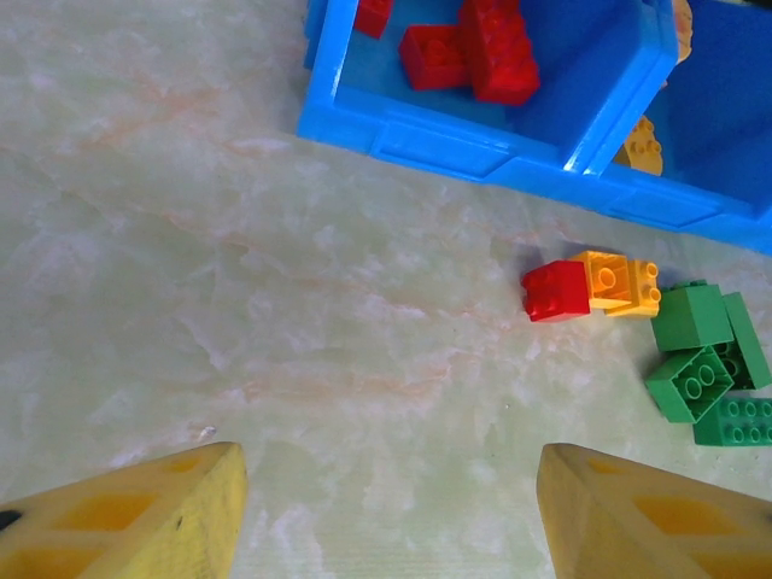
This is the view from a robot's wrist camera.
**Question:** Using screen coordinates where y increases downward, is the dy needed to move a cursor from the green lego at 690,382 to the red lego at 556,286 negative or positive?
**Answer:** negative

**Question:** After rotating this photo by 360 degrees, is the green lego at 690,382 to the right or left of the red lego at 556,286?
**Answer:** right

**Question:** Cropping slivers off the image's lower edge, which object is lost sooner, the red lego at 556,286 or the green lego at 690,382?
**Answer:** the green lego

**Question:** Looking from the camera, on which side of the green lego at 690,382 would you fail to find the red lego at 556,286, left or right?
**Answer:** right

